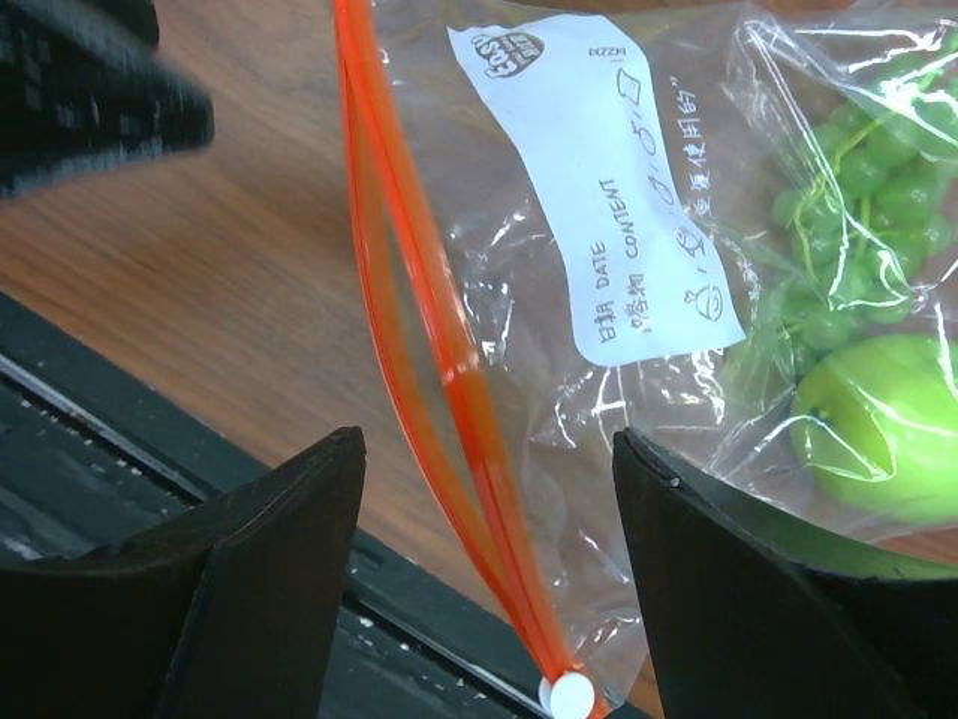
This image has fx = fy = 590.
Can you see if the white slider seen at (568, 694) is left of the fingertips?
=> no
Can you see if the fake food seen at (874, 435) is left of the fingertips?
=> no
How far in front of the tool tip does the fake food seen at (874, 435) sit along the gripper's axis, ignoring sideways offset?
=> The approach depth from the fingertips to the fake food seen at (874, 435) is about 0.038 meters.
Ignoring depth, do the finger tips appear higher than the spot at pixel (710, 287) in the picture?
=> No.
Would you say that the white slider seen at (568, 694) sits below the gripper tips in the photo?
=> Yes.
